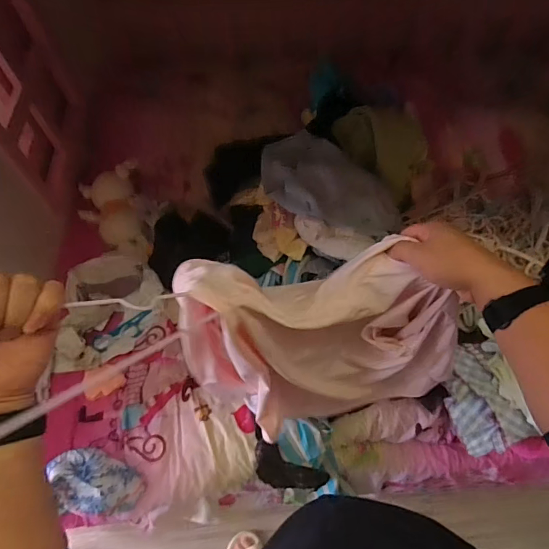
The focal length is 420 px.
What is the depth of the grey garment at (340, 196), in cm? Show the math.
Edge pixels: (282, 138), (370, 244)
True size ≈ 32.4 cm
Apparent size = √((370 - 282)² + (244 - 138)²) = 138 px
Depth = focal length × true size / apparent size = 420 × 32.4 / 138 = 98.6 cm
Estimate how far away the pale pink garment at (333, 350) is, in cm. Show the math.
Edge pixels: (182, 346), (459, 312)
True size ≈ 39.5 cm
Apparent size = √((459 - 182)² + (346 - 312)²) = 279 px
Depth = focal length × true size / apparent size = 420 × 39.5 / 279 = 59.5 cm
